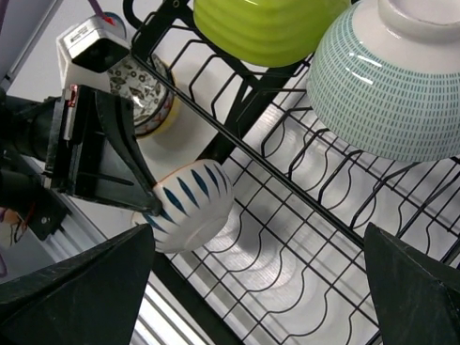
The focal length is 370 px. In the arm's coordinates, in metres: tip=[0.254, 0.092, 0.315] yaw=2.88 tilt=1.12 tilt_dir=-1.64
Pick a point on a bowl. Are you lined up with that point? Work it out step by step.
Bowl: at (194, 194)
Where the gripper would land if lowered straight down: (361, 255)
Gap right in the image ≈ -0.129 m
Gap up in the image ≈ 0.051 m
Image right, in the arm's axes = (cos(yaw), sin(yaw)) = (cos(2.88), sin(2.88)) = (-0.966, 0.259)
Image up, in the arm's axes = (-sin(yaw), cos(yaw)) = (-0.259, -0.966)
Move = gap right × image right + gap up × image up = -0.129 × (-0.966, 0.259) + 0.051 × (-0.259, -0.966) = (0.111, -0.083) m
New position = tip + move = (0.254, 0.092) + (0.111, -0.083) = (0.365, 0.009) m
Distance to move = √(0.111² + (-0.083)²) = 0.139 m
Lined up (within 0.02 m)? 0.139 ≥ 0.02, so no
